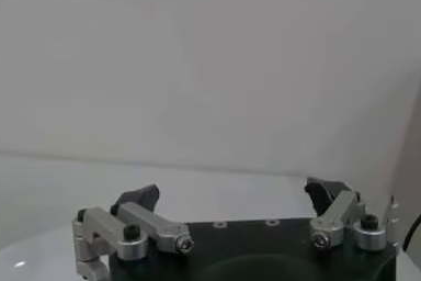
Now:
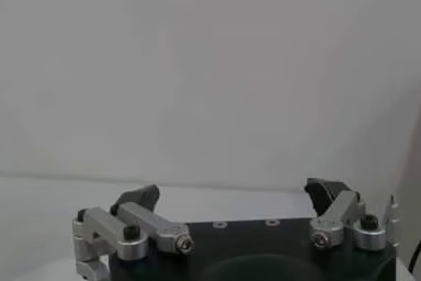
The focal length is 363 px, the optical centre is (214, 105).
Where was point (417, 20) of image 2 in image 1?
[416, 4]
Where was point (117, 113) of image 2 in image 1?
[114, 92]
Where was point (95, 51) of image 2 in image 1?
[93, 28]
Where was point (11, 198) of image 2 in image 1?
[6, 173]
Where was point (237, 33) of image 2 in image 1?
[236, 13]
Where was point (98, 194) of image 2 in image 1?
[93, 172]
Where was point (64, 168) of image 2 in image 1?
[59, 146]
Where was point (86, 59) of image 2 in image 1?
[83, 36]
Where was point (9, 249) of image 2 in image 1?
[4, 221]
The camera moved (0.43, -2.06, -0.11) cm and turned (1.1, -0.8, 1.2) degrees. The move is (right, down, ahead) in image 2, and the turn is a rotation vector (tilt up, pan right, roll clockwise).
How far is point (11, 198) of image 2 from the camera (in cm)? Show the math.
In image 1: (6, 173)
Lens distortion: small
Without the rotation = (6, 173) rotated by (-1.1, 0.8, -1.2) degrees = (13, 184)
Shift in y = 184 - 198 = -14 px
Pixels from centre = 184 - 105 = 79 px
Depth = (focal length · move down - pixels from centre · move ahead) / shift = (363 · (-2.06) - 79 · (-0.11)) / (-14) = (-747.78 - (-8.69)) / (-14) = -739.09 / (-14) = 52.8 cm
